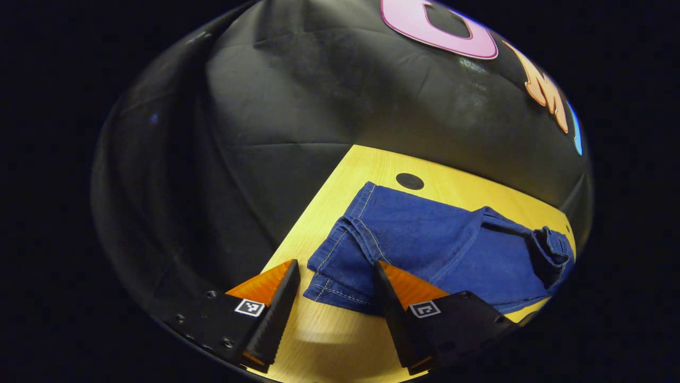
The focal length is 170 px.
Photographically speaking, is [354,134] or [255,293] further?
[354,134]

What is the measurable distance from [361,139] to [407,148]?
0.117 metres

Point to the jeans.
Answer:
(441, 250)

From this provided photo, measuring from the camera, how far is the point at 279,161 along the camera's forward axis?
44.1 centimetres

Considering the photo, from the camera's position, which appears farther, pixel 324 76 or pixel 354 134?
pixel 354 134

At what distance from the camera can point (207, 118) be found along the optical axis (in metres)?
0.334

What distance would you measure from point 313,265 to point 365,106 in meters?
0.363

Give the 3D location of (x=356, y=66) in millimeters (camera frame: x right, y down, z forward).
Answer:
(36, -309, 260)

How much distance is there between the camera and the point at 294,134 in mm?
398

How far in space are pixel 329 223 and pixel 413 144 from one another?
12.12 inches

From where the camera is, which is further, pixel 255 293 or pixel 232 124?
pixel 232 124

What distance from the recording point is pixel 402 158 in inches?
14.95

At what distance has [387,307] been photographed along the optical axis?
77 mm

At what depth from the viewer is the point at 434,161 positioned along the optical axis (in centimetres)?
38.2

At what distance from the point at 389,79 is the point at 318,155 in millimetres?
276

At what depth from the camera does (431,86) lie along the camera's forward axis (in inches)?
9.78

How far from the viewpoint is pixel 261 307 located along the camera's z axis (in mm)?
56

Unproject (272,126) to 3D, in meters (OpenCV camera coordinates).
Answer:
(-0.172, -0.200, 0.382)
